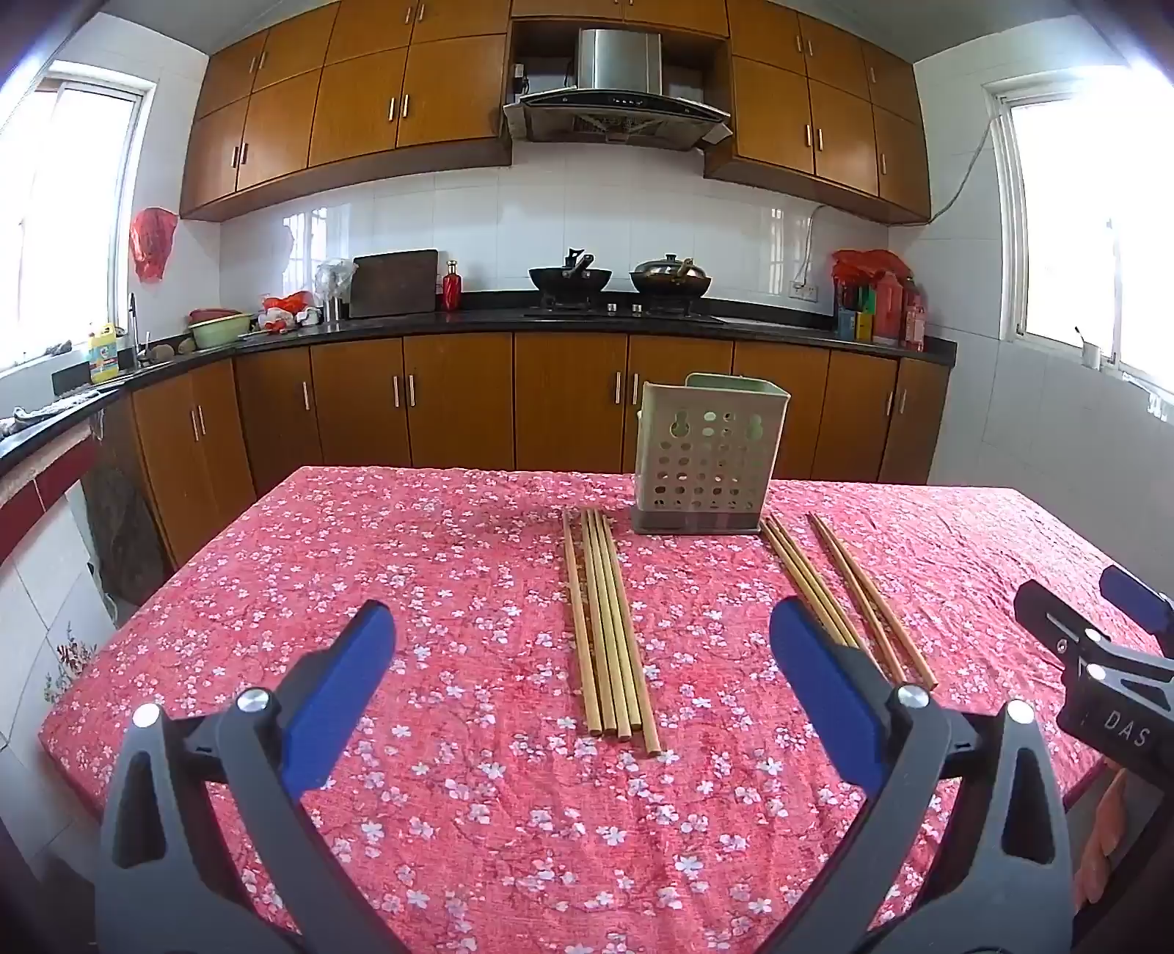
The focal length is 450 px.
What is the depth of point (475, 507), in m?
0.439
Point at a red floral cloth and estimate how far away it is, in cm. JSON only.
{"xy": [475, 809], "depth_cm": 16.0}
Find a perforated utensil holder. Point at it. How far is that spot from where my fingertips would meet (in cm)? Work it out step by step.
Where the fingertips would meet: pixel (584, 596), depth ≈ 13.1 cm
Perforated utensil holder: pixel (706, 445), depth ≈ 37.6 cm
Forward = object depth - fingertip depth = 37.6 - 13.1 = 24.5 cm
Right of the fingertips ≈ 10.4 cm
Down from the fingertips ≈ -6.3 cm
Distance = sqrt(forward^2 + right^2 + down^2) = sqrt(24.5^2 + 10.4^2 + (-6.3)^2) = 27.4 cm
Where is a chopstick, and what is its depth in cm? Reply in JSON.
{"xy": [569, 544], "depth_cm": 37.9}
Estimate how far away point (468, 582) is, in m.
0.326
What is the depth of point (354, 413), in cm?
140.8
